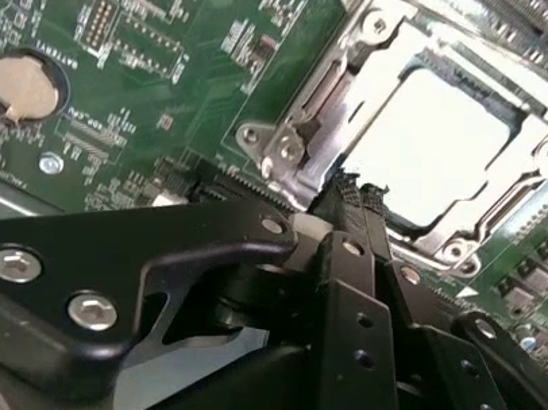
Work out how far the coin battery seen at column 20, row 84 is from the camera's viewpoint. 17.0 centimetres
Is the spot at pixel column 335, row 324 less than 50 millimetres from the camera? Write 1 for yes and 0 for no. 0
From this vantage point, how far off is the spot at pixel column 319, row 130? 16.7 centimetres
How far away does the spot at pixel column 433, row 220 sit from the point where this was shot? 18.0 centimetres
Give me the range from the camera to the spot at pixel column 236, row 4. 15.8 centimetres
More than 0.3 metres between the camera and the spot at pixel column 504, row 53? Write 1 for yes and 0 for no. 0
